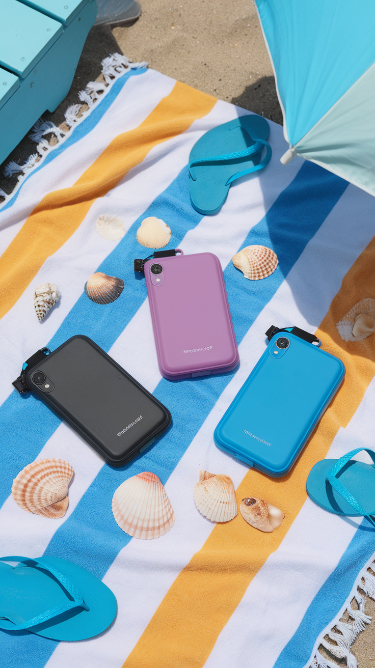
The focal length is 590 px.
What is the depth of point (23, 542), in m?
0.688
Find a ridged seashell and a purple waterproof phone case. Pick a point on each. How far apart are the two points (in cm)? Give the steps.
Ridged seashell: pixel (143, 507), depth ≈ 68.3 cm
Purple waterproof phone case: pixel (190, 315), depth ≈ 72.9 cm
Gap in the image plane ≈ 23.0 cm
Depth gap = 72.9 - 68.3 = 4.6 cm
Straight-line distance = sqrt(gap in the image plane^2 + depth gap^2) = sqrt(23.0^2 + 4.6^2) = 23.5 cm
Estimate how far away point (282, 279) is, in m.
0.770
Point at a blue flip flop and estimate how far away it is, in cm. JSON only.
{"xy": [226, 160], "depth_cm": 78.9}
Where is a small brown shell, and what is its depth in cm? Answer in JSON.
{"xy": [43, 488], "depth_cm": 68.8}
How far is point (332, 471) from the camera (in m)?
0.696
